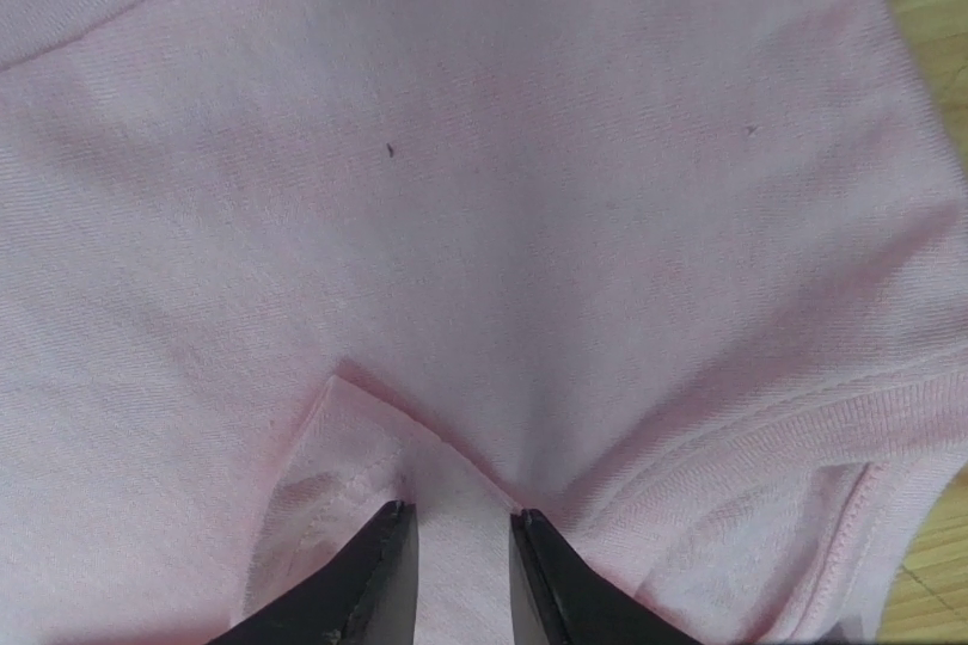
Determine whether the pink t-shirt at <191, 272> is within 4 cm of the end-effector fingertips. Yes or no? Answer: no
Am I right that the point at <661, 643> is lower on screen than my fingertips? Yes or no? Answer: yes
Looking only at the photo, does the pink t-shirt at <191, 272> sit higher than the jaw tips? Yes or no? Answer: yes
